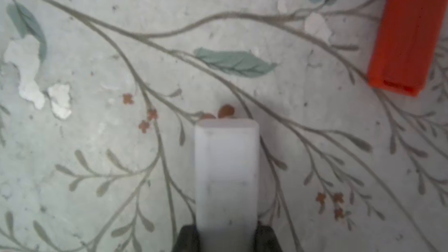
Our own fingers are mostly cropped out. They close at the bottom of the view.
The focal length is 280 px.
Input: In the image seen by the wrist camera, must the arm shift upward or downward to aim at the white usb drive at pixel (225, 177)?
[A] up
[B] down
Output: [A]
Input: Horizontal and vertical move so the jaws point at the red drive at pixel (419, 3)?
[A] left by 60mm, down by 71mm
[B] left by 60mm, up by 71mm
[C] right by 60mm, up by 71mm
[D] right by 60mm, down by 71mm
Output: [C]
Input: Work out how far left or right the white usb drive at pixel (225, 177) is from the claw.
Output: left by 1mm
Input: By how much should the gripper move forward to bring its tips level with the red drive at pixel (419, 3)?
[A] 13mm
[B] 26mm
[C] 53mm
Output: [B]
